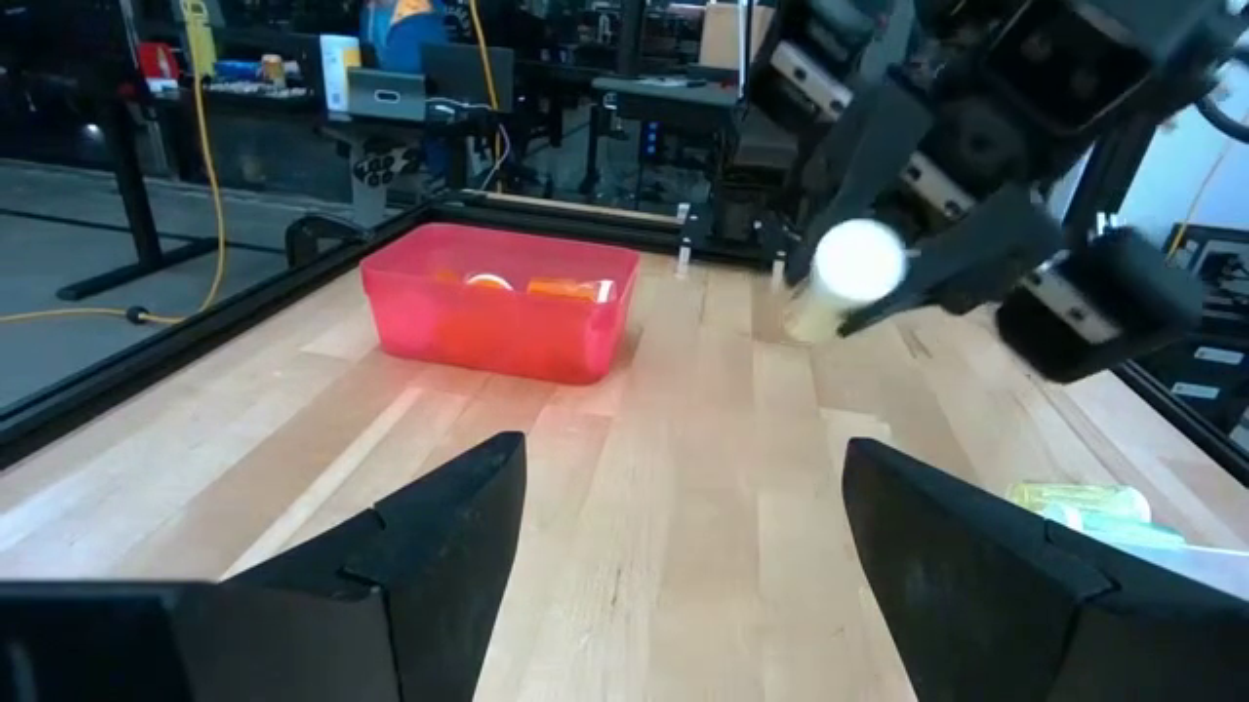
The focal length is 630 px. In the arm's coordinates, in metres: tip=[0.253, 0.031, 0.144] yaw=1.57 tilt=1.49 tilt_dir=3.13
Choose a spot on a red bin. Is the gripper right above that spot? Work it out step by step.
Red bin: at (453, 320)
Going straight down, the gripper lands: below the picture
Offset right in the picture ≈ -0.118 m
Offset up in the picture ≈ 0.309 m
Picture right, in the arm's axes = (cos(yaw), sin(yaw)) = (cos(1.57), sin(1.57)) = (0.001, 1.000)
Picture up, in the arm's axes = (-sin(yaw), cos(yaw)) = (-1.000, 0.001)
Move = offset right · picture right + offset up · picture up = -0.118 · (0.001, 1.000) + 0.309 · (-1.000, 0.001) = (-0.309, -0.118) m
Goal = tip + move = (0.253, 0.031) + (-0.309, -0.118) = (-0.056, -0.087) m
Distance to move = √((-0.309)² + (-0.118)²) = 0.331 m
Lined up (within 0.02 m)? 0.331 ≥ 0.02, so no
